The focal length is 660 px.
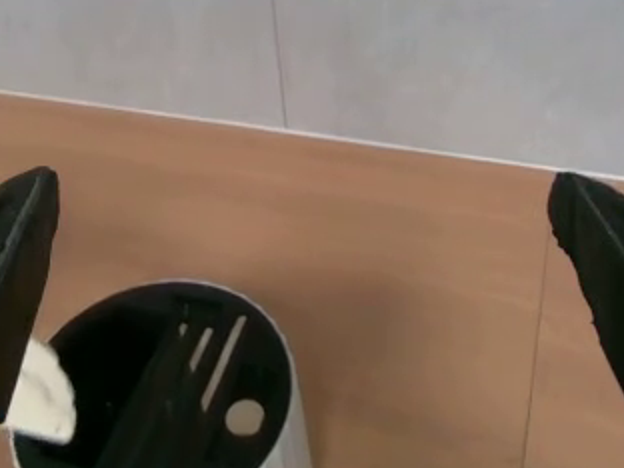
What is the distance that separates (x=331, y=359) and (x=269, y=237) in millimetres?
176

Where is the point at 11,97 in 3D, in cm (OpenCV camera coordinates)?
(-45.2, -20.5, 93.5)

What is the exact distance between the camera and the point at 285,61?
0.75 m

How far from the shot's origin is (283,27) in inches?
28.17

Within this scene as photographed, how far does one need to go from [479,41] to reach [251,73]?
266mm

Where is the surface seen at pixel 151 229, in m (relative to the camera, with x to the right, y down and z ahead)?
(-0.187, -0.006, 0.742)

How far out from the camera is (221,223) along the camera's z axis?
751 mm

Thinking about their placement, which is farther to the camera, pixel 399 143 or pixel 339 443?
pixel 399 143

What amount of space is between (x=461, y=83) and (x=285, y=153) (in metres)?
0.22

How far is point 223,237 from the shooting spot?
0.73 m

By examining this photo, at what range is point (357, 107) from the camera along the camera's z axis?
764 mm

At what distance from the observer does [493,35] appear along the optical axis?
0.65 m

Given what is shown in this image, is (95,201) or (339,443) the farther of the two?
(95,201)

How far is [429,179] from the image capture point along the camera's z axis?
2.453 ft

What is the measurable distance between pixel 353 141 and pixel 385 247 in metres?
0.16

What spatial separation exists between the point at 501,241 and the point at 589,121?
153 millimetres

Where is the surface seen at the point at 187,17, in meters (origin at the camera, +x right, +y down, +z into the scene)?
(-0.147, -0.254, 0.742)

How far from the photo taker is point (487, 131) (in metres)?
0.73

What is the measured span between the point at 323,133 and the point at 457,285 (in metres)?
0.26

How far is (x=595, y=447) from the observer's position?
53.6 cm
